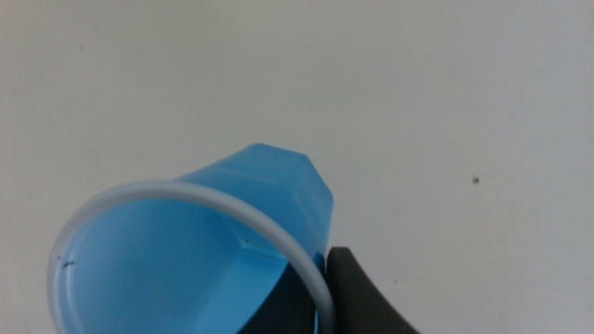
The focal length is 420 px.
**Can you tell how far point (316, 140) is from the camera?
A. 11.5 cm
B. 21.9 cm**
B.

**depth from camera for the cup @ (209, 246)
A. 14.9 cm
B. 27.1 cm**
A.

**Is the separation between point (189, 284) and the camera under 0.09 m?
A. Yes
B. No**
B.

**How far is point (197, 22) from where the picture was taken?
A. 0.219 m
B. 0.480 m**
A.

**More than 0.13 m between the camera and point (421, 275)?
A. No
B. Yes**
B.

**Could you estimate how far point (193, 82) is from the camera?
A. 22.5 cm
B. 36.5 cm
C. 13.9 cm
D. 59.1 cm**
A.

